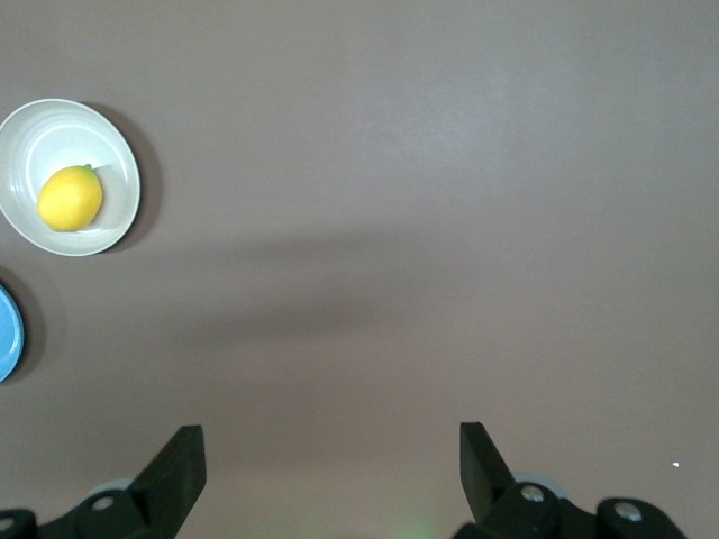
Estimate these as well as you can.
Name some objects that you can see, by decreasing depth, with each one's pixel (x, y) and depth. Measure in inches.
- blue plate: [11, 330], 24.3 in
- white bowl: [38, 138], 22.3 in
- yellow lemon: [71, 199], 21.0 in

